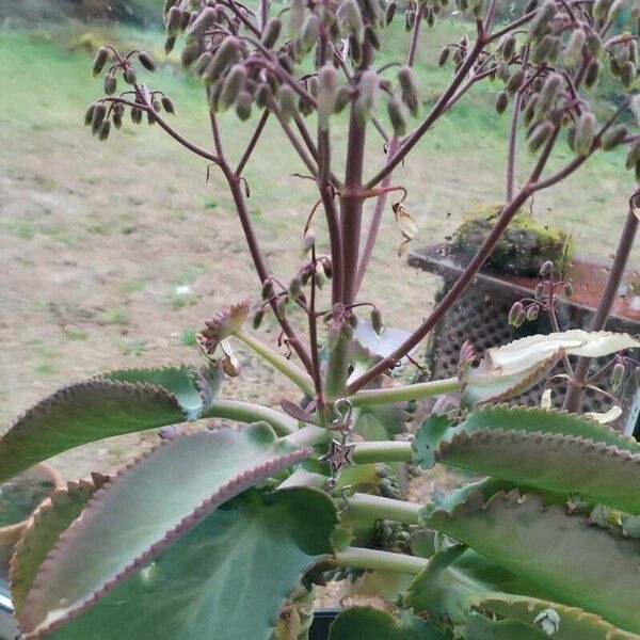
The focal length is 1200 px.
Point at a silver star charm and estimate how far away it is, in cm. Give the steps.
Location: (338, 458)
Opposite edges: (331, 482), (344, 442)
Apparent size = √((344 - 331)² + (482 - 442)²) = 42 px
Real size ≈ 1.7 cm
Depth = focal length · real size / apparent size = 1200 · 1.7 / 42 = 48.6 cm
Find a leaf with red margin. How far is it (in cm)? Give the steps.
Location: (149, 514)
Opposite edges: (19, 619), (269, 427)
Apparent size = √((269 - 19)² + (619 - 427)²) = 315 px
Real size ≈ 10.7 cm
Depth = focal length · real size / apparent size = 1200 · 10.7 / 315 = 40.8 cm
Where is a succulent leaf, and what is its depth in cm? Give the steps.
Location: (213, 575)
Opposite edges: (26, 637), (335, 515)
Apparent size = √((335 - 26)² + (637 - 515)²) = 332 px
Real size ≈ 11.9 cm
Depth = focal length · real size / apparent size = 1200 · 11.9 / 332 = 43.0 cm
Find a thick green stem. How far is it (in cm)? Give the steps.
Location: (405, 393)
Opposite edges: (350, 401), (460, 384)
Apparent size = √((460 - 350)² + (401 - 384)²) = 111 px
Real size ≈ 4.8 cm
Depth = focal length · real size / apparent size = 1200 · 4.8 / 111 = 51.9 cm
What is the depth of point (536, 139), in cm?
40.5
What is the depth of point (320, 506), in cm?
43.8
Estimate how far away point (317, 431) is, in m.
0.496
